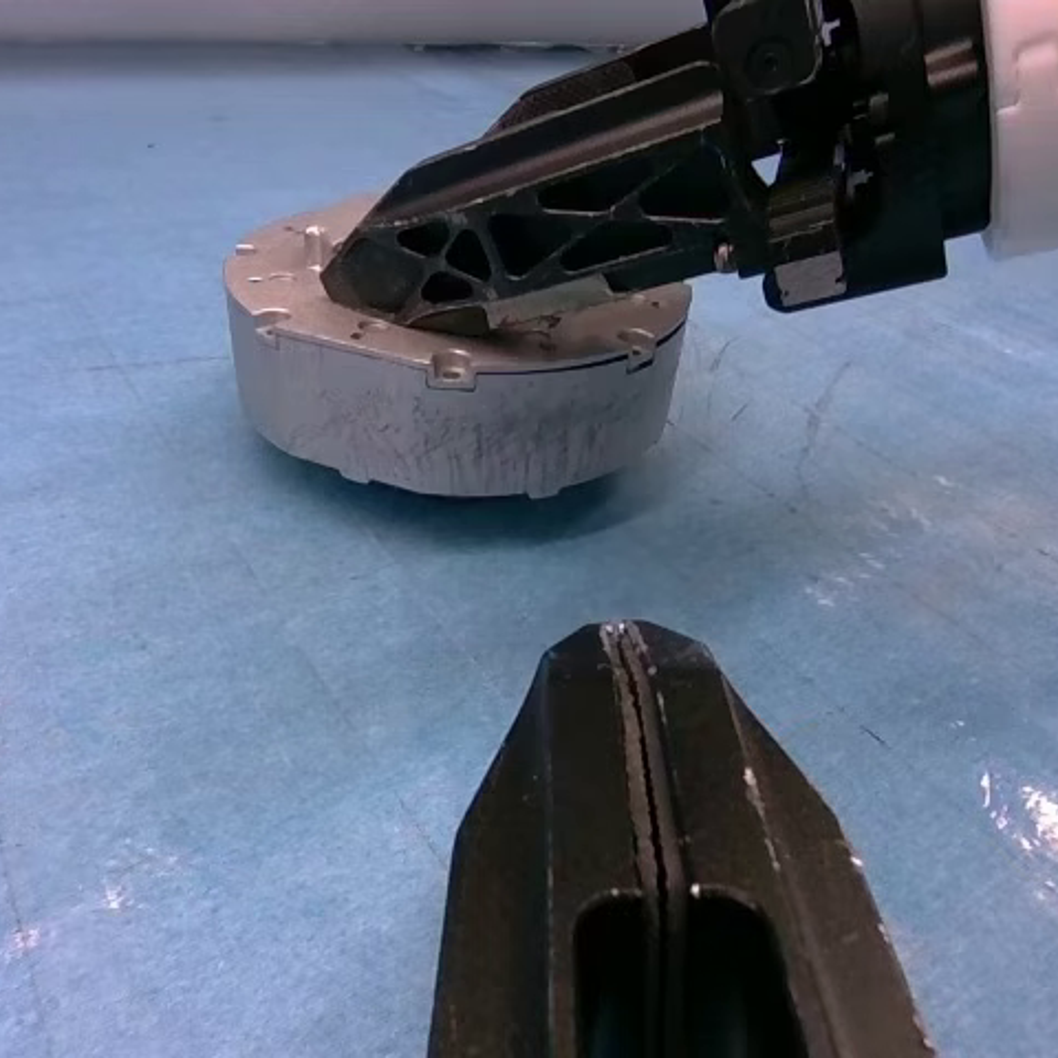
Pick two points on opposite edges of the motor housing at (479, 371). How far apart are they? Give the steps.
True size ≈ 8.5 cm
Endpoints: (228, 299), (665, 424)
Size in the image = sqrt((665 - 228)^2 + (424 - 299)^2) = 455 px
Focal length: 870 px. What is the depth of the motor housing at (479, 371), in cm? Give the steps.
Distance from the camera = focal length * true size / size in the image = 870 * 8.5 / 455 = 16.3 cm
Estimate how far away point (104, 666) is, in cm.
12.8
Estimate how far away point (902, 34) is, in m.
0.113
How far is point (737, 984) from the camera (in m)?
0.061
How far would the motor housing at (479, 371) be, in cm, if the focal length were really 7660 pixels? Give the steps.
Distance from the camera = focal length * true size / size in the image = 7660 * 8.5 / 455 = 143.1 cm
